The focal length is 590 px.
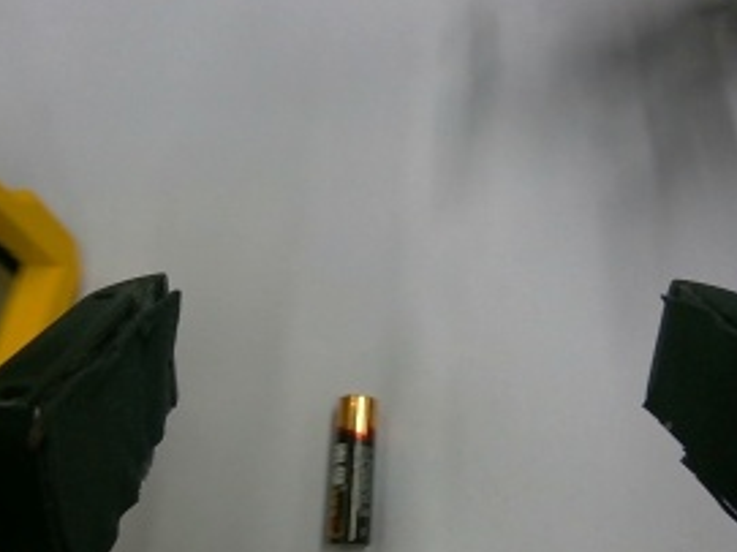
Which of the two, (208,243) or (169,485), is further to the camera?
(208,243)

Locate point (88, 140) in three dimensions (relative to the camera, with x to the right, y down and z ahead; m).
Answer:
(-0.137, -0.066, 0.286)

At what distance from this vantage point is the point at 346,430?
0.20 m

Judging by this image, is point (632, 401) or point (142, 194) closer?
point (632, 401)

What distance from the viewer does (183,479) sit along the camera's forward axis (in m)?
0.21

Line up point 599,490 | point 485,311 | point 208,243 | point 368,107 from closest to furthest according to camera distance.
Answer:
point 599,490
point 485,311
point 208,243
point 368,107

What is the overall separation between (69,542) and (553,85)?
28.4cm

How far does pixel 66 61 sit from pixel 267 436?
23.6 cm

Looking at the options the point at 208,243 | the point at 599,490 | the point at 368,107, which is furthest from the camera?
the point at 368,107

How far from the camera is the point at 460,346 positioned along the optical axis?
0.23 meters

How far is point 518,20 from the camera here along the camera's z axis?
1.028 ft

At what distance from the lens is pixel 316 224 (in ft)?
0.84

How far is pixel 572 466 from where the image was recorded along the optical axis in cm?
20.4

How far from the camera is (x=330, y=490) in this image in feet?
0.65

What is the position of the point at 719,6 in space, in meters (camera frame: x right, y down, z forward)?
(0.183, -0.140, 0.312)

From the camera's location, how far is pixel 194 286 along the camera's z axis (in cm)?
24.4

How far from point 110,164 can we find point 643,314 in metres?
0.24

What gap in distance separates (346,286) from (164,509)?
10.7cm

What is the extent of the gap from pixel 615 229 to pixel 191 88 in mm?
214

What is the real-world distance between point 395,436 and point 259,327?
69 millimetres

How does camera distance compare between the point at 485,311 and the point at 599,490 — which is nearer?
the point at 599,490

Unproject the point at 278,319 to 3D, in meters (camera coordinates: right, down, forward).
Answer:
(-0.036, 0.017, 0.236)

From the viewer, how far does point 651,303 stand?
23.3cm
